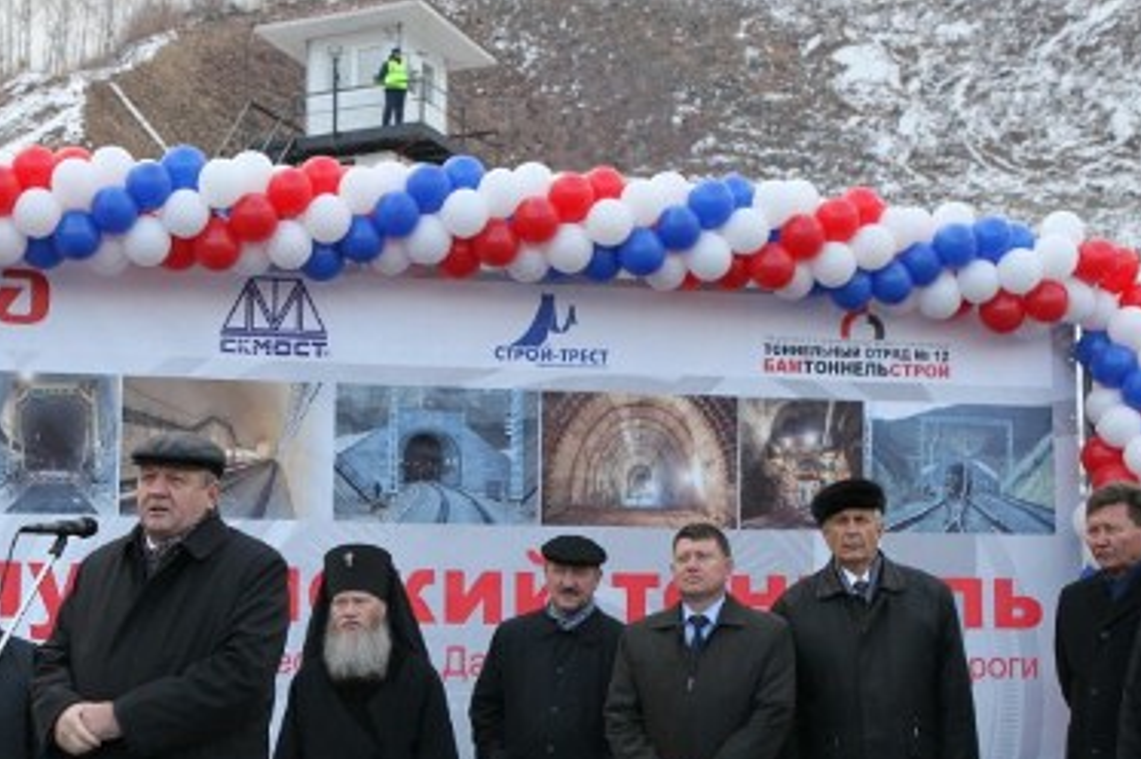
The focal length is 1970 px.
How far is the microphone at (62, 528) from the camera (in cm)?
413.5
